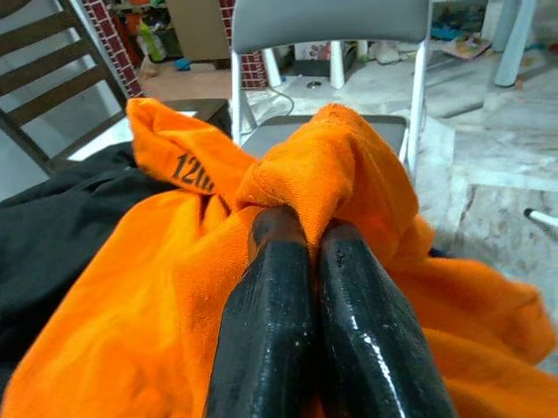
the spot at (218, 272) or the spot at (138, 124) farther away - The spot at (138, 124)
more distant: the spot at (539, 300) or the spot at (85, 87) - The spot at (85, 87)
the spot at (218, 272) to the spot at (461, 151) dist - 142.2 centimetres
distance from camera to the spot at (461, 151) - 132.6 centimetres
